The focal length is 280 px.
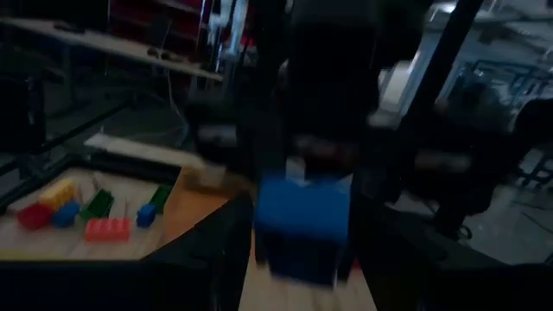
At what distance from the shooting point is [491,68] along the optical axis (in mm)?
4140

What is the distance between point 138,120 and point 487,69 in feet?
16.112

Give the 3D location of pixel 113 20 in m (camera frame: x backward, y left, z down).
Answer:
(-3.581, 2.133, -1.782)

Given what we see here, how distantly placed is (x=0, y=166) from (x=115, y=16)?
252.5 cm

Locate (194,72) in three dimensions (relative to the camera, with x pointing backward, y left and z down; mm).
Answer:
(-2598, 778, -799)

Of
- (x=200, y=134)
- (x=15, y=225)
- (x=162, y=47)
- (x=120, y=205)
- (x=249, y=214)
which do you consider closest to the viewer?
(x=249, y=214)

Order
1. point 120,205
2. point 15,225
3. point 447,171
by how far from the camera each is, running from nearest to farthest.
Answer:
point 447,171 → point 15,225 → point 120,205

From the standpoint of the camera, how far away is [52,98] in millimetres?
2960

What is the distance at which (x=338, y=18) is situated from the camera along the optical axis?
0.468 ft

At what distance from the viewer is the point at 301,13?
5.77 inches

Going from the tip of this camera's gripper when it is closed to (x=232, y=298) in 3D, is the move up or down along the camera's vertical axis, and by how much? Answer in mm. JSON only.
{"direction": "down", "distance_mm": 19}

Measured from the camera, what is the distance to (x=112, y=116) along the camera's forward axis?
9.903 feet

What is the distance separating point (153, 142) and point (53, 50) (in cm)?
175.4

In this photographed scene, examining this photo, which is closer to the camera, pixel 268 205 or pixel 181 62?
pixel 268 205

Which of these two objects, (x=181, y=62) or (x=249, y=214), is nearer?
(x=249, y=214)

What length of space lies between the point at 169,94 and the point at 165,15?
99.6cm

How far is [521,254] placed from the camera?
8.438ft

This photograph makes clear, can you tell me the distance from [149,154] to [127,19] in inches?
146.87

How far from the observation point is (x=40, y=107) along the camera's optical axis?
2065 mm

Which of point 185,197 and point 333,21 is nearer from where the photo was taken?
point 333,21

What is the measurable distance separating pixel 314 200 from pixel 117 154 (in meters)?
0.721

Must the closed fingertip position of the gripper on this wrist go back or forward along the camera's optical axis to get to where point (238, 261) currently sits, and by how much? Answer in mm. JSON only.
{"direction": "back", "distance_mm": 28}

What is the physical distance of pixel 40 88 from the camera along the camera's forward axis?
2.043 meters

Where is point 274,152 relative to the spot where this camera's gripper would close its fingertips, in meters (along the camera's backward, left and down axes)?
(-0.046, 0.012, -0.022)

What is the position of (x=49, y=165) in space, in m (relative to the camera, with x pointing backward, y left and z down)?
(-0.572, 0.473, 0.016)

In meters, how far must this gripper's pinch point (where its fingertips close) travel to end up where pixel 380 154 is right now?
0.066

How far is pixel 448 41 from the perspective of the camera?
0.561 m
